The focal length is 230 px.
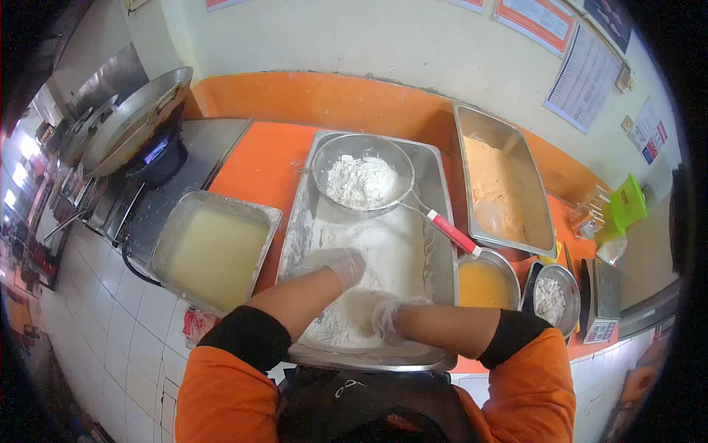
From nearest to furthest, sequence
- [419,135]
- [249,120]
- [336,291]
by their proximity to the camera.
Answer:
[336,291]
[249,120]
[419,135]

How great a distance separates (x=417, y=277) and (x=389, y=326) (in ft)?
0.70

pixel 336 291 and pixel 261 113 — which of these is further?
pixel 261 113

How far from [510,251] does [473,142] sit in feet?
1.55

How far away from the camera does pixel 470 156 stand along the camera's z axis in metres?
0.70

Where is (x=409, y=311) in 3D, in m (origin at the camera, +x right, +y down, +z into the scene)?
(0.108, 0.141, 0.319)

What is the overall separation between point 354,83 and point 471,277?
0.76 m

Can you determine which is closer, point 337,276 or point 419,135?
point 337,276

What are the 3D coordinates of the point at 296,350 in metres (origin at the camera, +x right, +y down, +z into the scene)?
(-0.084, 0.255, 0.387)

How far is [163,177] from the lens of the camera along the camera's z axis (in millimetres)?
638

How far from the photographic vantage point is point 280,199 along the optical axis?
2.074 feet

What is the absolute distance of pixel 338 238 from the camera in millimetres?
554

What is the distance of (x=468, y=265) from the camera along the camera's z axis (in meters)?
0.49

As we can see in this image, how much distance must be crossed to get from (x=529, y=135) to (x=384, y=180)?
67.7cm

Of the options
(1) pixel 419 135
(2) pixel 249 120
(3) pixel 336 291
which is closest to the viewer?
(3) pixel 336 291

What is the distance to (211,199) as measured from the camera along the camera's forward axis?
505 millimetres

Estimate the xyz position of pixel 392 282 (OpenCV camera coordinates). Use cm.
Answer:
(12.4, 14.3, 50.3)

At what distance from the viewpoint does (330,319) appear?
0.46 metres

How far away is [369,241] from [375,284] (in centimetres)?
10.3

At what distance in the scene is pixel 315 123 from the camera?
3.221 ft

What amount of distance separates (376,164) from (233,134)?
24.22 inches

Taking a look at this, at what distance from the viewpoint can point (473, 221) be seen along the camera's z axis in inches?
17.22
